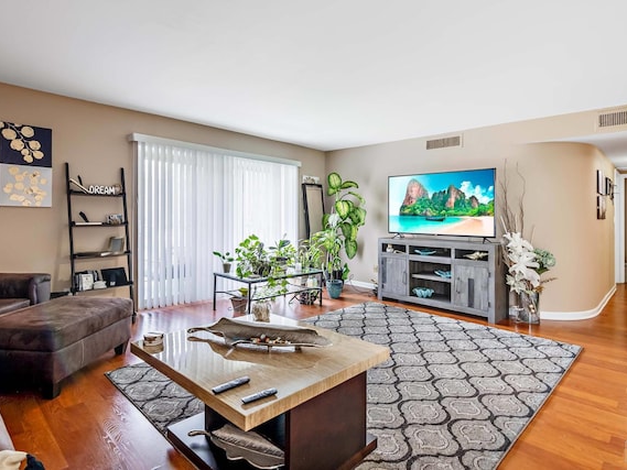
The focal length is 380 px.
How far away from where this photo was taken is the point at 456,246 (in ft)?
15.2

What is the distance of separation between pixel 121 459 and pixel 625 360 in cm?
375

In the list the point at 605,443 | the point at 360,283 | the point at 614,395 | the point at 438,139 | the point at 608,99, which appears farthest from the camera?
the point at 360,283

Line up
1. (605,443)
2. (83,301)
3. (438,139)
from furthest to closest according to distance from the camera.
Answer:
1. (438,139)
2. (83,301)
3. (605,443)

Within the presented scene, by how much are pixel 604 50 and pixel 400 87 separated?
150cm

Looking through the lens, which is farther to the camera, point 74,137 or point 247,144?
point 247,144

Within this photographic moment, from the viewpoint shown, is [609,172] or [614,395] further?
[609,172]

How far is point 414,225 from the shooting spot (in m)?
5.37

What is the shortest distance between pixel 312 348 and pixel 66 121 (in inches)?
145

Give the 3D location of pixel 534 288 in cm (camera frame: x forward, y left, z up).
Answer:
(427, -252, -61)

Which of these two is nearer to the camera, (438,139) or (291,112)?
(291,112)

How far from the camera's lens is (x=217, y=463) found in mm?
1736

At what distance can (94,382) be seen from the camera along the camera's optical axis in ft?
8.80

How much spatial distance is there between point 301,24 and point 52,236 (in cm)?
332

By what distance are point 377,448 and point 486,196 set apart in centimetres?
357

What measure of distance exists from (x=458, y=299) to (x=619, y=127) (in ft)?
8.10

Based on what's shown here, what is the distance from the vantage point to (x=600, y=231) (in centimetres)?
496

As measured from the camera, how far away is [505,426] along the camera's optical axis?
6.96ft

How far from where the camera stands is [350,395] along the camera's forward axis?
1826mm

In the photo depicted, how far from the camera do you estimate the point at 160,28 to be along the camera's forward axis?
96.7 inches

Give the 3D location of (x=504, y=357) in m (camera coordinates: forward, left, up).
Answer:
(3.19, -1.61, -1.03)

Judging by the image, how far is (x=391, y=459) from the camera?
1846mm

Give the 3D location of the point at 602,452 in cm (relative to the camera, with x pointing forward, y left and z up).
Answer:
(190, -146, -110)
